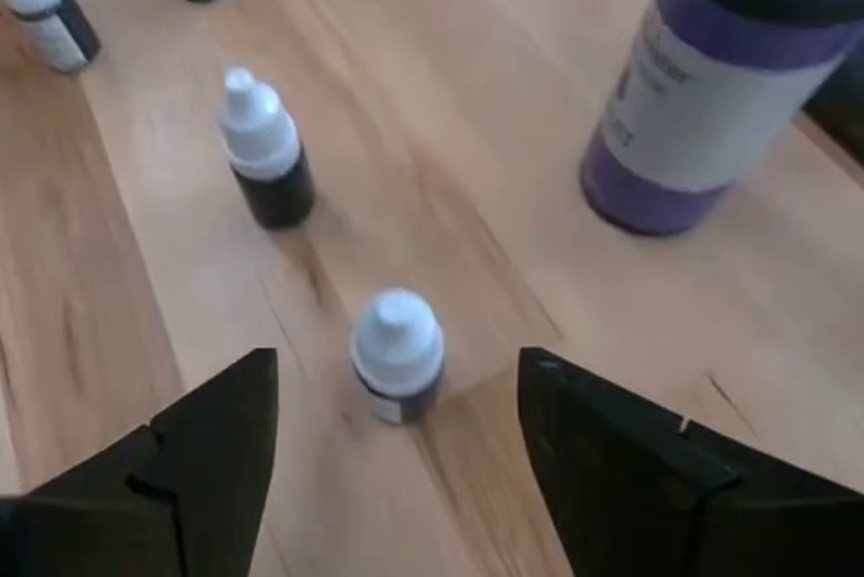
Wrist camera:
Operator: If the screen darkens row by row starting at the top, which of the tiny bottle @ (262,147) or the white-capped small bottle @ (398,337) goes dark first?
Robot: The tiny bottle
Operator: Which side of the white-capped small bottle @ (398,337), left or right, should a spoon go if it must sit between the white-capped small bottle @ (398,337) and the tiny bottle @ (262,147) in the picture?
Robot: Left
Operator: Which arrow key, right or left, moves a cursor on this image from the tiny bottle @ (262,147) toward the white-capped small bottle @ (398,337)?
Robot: Right
